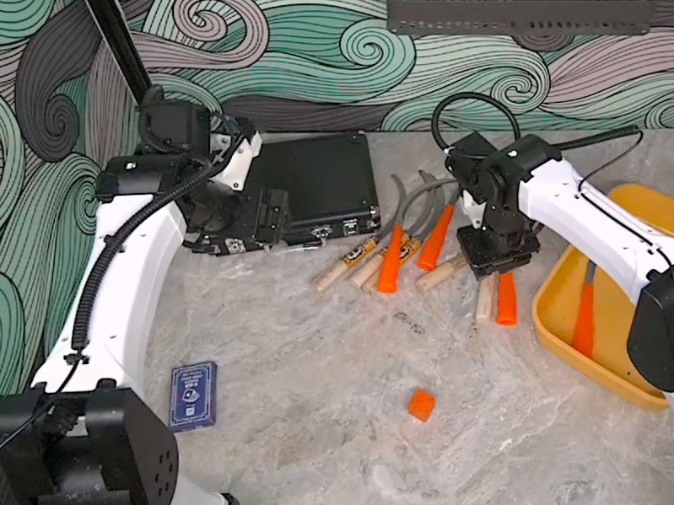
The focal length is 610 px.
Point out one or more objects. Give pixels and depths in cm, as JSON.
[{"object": "blue card pack", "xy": [192, 385], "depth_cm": 88.2}, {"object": "small orange block", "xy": [419, 405], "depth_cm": 86.0}]
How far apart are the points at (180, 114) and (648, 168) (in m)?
0.879
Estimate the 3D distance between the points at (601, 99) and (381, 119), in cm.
44.5
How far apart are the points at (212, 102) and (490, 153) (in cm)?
69.6
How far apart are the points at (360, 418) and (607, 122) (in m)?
0.765
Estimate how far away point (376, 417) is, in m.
0.873
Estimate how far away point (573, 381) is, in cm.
90.9
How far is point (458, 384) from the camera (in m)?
0.906
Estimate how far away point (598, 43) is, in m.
1.124
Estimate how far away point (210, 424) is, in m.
0.860
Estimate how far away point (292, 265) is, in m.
1.041
